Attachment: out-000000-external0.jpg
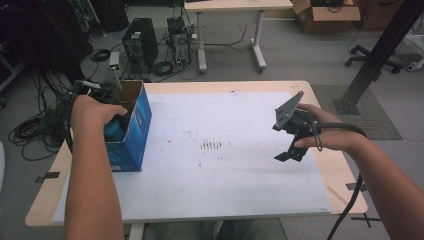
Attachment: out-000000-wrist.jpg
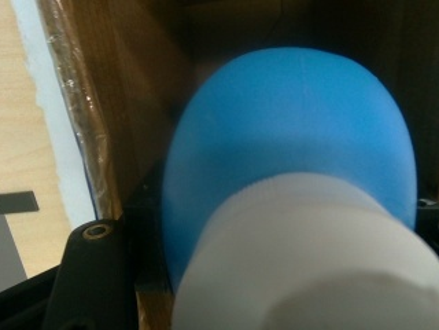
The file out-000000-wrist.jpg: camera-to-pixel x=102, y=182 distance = 0.085m.
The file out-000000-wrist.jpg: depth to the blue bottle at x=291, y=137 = 0.073m.
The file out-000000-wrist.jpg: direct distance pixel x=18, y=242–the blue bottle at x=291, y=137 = 0.342m.
